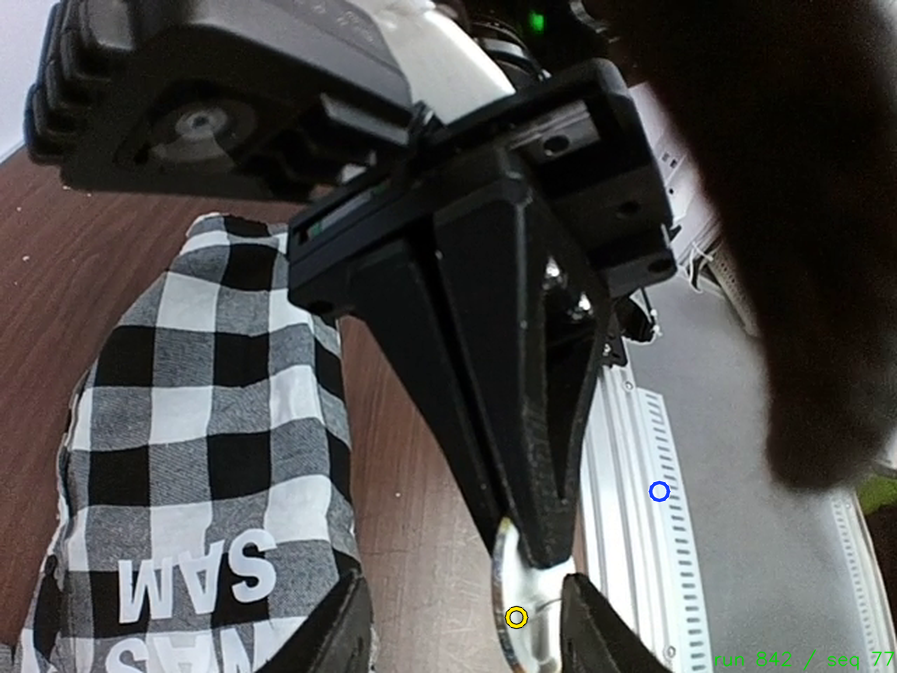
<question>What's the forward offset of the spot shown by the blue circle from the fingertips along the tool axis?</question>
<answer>Around 257 mm to go.</answer>
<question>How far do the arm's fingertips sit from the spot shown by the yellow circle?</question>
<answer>The fingertips are 15 mm from the spot shown by the yellow circle.</answer>
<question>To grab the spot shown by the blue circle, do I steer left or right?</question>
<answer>I'm going with right.</answer>
